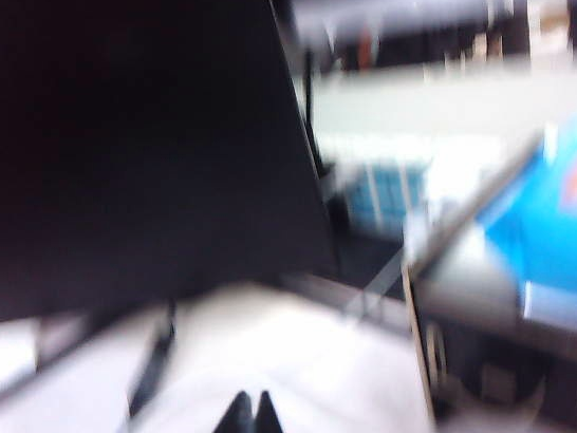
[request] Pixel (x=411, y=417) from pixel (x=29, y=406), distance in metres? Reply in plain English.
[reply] From pixel (x=411, y=417) to pixel (x=29, y=406) it is 0.345 m.
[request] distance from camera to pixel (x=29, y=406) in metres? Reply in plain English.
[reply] Looking through the camera, pixel (x=29, y=406) is about 0.449 m away.
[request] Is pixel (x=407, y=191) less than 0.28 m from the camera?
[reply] no
